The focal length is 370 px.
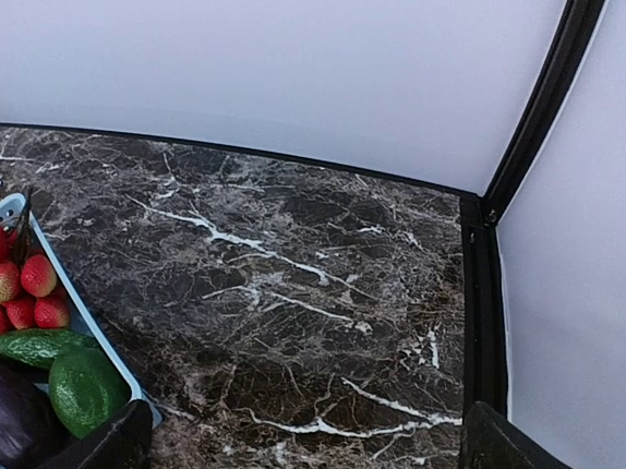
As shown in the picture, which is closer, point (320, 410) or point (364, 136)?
point (320, 410)

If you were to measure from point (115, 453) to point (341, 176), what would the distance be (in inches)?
17.26

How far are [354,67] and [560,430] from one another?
428 millimetres

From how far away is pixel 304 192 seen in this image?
458mm

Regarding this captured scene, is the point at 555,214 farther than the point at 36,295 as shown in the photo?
Yes

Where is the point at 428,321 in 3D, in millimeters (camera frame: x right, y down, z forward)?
(114, 86, 353)

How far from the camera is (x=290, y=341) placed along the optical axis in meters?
0.332

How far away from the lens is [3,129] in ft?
1.776

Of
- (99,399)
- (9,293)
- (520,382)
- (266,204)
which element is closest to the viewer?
(99,399)

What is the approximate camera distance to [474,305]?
376mm

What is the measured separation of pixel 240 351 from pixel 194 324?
53 mm

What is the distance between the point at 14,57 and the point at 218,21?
0.422m

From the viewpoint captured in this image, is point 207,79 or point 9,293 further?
point 207,79

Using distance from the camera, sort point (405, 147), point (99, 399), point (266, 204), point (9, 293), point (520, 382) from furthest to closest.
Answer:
point (405, 147)
point (266, 204)
point (520, 382)
point (9, 293)
point (99, 399)

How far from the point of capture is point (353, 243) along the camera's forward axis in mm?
410

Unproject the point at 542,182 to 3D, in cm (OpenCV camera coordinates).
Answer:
(26.4, -6.0, 37.2)

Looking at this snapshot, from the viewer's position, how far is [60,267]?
0.268m

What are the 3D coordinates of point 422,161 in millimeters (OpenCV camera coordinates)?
(150, -99, 490)

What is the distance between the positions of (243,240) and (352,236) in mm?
121

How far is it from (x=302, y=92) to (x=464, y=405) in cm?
39.9

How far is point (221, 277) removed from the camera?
0.372 metres

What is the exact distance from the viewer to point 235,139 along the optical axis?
527mm

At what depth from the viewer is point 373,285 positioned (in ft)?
1.237
